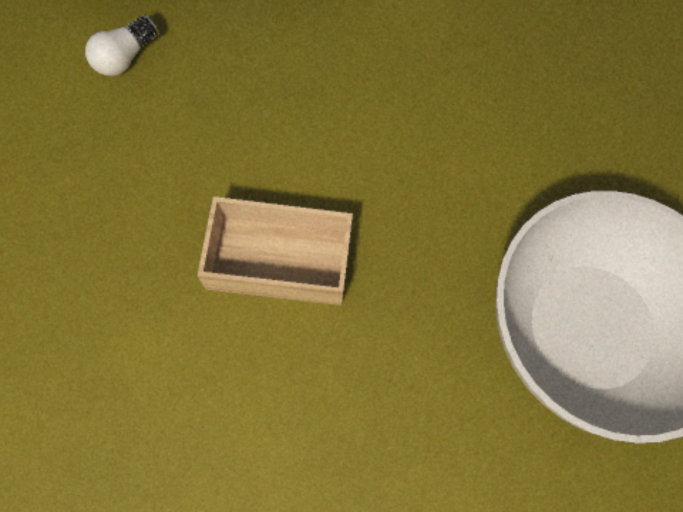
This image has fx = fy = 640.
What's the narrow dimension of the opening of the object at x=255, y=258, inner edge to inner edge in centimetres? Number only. 4
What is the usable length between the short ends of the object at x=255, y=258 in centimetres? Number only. 6
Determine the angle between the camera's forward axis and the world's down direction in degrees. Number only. 19
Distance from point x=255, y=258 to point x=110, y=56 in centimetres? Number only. 13
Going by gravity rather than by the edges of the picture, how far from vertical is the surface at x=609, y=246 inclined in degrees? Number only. 47
